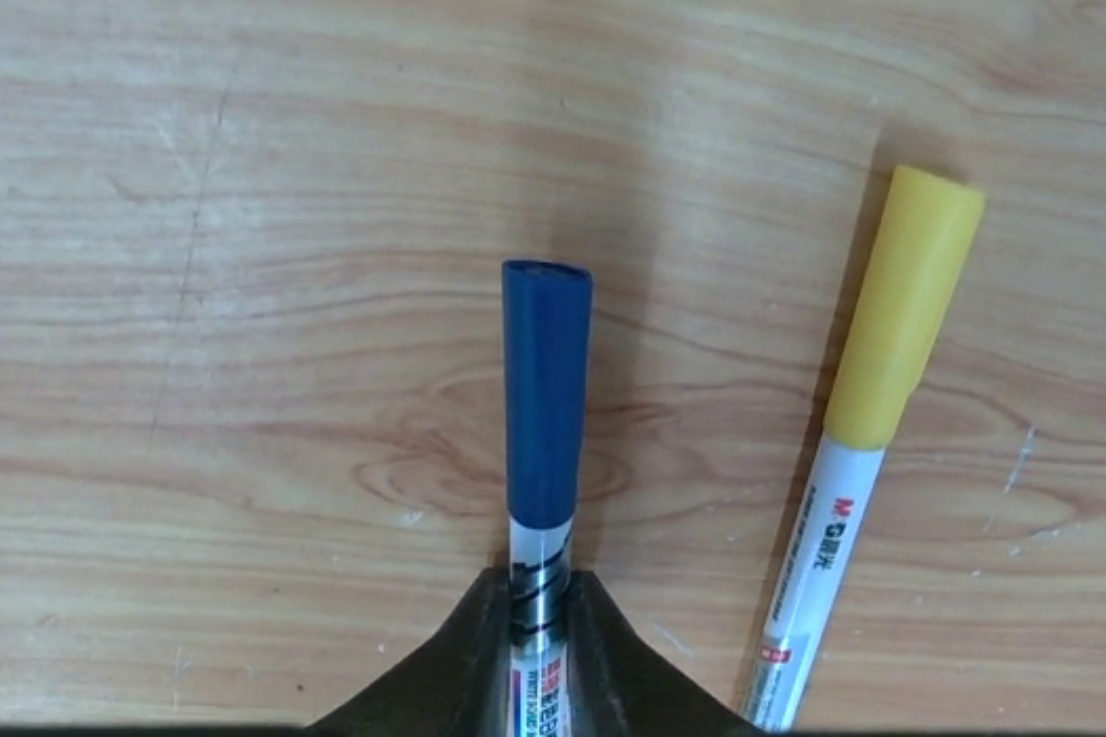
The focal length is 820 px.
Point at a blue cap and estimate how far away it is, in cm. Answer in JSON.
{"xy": [548, 297], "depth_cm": 10.4}
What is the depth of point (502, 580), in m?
0.14
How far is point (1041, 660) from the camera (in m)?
0.17
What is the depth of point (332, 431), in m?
0.13
